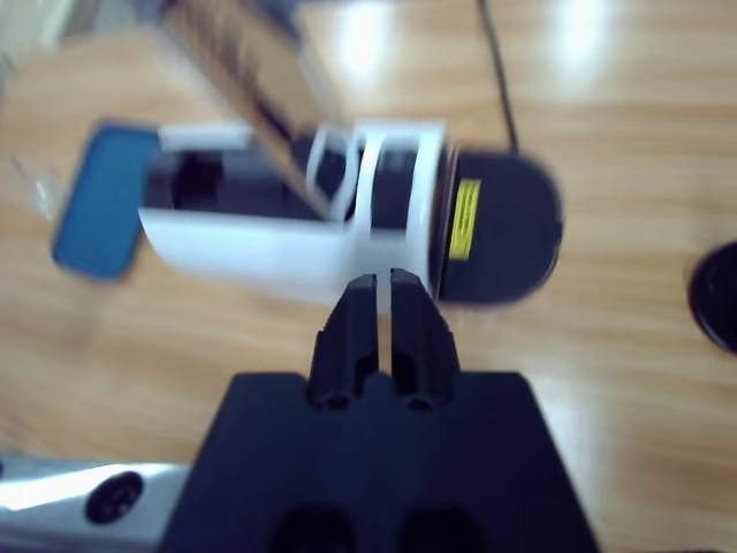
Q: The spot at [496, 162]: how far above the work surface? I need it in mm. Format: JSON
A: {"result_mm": 170}
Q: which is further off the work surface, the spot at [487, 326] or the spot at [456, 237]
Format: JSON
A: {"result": "spot at [456, 237]"}
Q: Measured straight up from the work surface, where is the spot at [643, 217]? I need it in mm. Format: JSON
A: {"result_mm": 0}
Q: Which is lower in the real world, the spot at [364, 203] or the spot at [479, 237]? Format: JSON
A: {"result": "spot at [479, 237]"}
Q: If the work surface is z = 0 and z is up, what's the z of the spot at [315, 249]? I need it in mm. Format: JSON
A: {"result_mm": 210}
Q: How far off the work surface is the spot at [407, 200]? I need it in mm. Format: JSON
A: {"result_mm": 220}
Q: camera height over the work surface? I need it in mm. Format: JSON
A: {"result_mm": 388}
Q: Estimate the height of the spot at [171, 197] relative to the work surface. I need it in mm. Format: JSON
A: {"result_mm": 219}
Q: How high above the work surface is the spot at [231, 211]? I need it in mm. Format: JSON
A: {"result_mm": 217}
